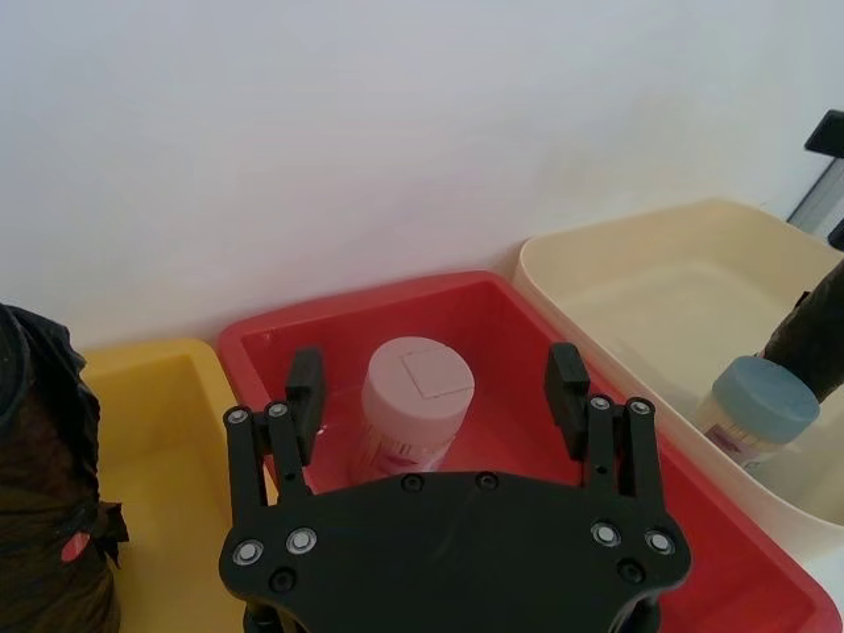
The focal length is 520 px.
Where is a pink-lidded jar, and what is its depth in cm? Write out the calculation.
Position in the image: (417, 394)
Edge pixels: (362, 406), (461, 421)
Apparent size = √((461 − 362)² + (421 − 406)²) = 100 px
Real size ≈ 4.6 cm
Distance from the camera = focal length × real size / apparent size = 520 × 4.6 / 100 = 23.9 cm
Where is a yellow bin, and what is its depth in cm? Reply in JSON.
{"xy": [162, 392], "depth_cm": 23.9}
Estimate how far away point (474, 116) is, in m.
0.280
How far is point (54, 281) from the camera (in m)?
0.190
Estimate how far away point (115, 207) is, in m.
0.190
